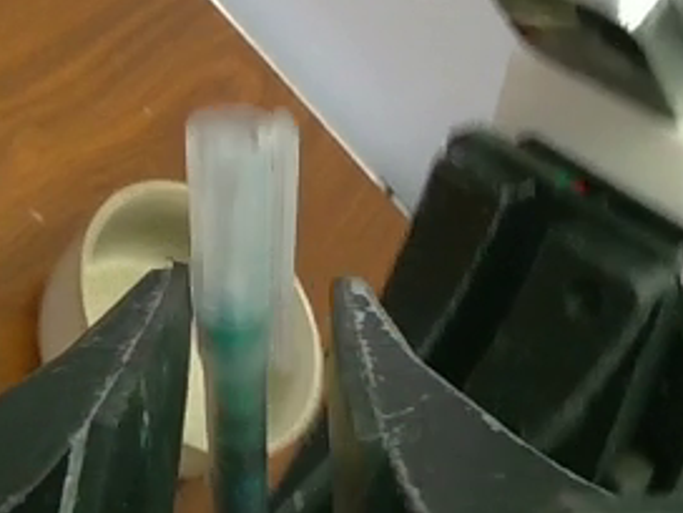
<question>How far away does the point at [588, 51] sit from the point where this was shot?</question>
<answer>Maybe 7.1 inches.</answer>
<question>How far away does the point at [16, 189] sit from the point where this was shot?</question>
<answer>Maybe 20.0 inches.</answer>
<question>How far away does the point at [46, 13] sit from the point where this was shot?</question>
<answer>Maybe 23.1 inches.</answer>
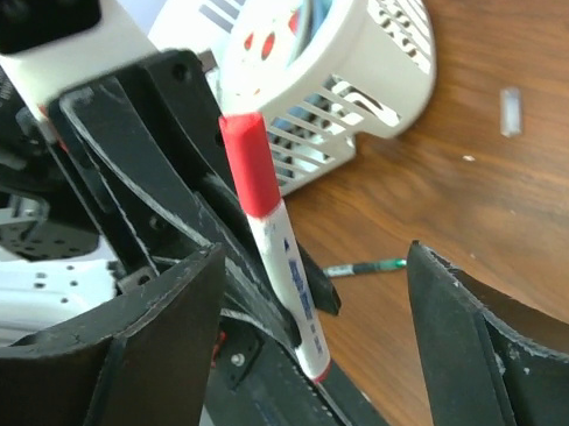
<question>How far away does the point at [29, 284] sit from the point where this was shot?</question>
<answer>Maybe 17.7 inches.</answer>
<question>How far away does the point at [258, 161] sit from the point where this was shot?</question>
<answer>Maybe 5.1 inches.</answer>
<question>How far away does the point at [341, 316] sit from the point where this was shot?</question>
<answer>Maybe 17.8 inches.</answer>
